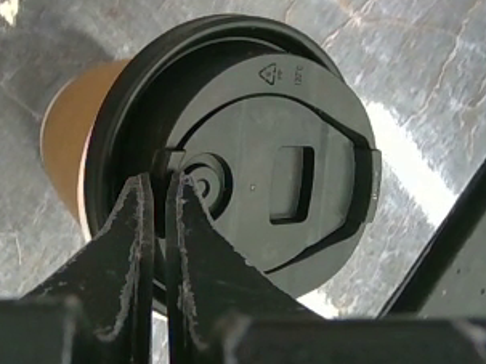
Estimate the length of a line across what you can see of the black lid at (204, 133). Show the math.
True size ~ 8.0 cm
Opposite edges: (104, 102), (377, 187)
Apparent size = sqrt((377 - 104)**2 + (187 - 102)**2) = 286 px
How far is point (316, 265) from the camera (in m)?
0.175
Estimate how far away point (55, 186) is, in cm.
24.9
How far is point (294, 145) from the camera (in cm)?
16.8
